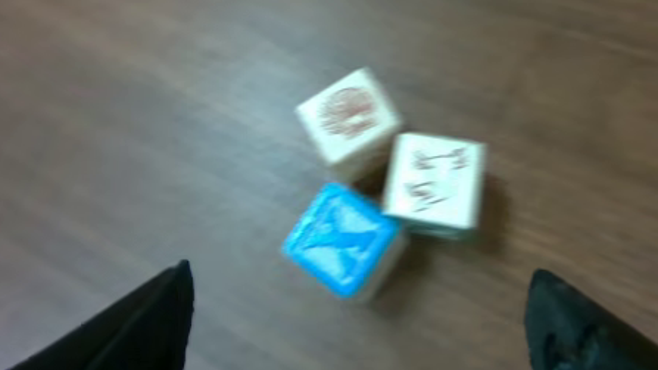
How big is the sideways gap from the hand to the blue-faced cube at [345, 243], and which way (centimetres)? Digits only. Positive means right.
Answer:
-0.5
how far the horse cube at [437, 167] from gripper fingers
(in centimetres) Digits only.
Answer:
7.8
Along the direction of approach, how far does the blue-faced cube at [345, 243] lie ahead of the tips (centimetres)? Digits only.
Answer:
5.7
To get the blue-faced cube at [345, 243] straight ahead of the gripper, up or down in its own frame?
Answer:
down
